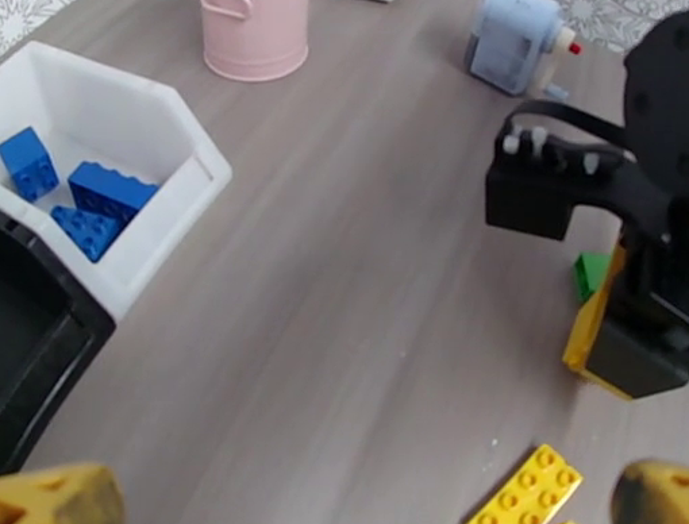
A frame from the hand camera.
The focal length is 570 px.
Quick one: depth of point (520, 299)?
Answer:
It's 343 millimeters away.
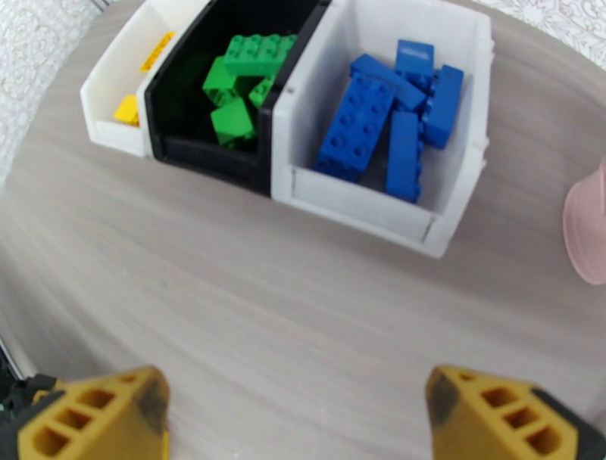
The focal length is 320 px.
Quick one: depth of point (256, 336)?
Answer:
It's 229 millimeters away.
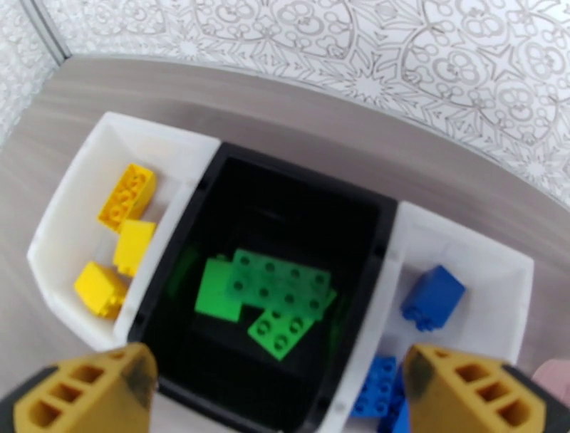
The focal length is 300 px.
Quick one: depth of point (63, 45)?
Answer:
It's 383 millimeters away.
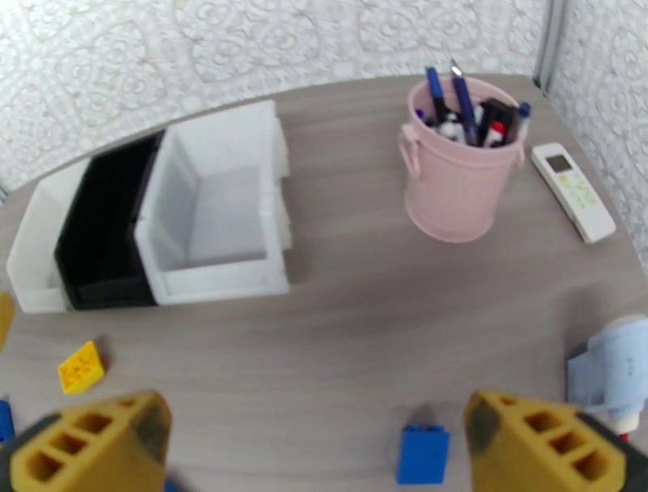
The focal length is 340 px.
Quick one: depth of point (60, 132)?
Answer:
It's 460 millimeters away.
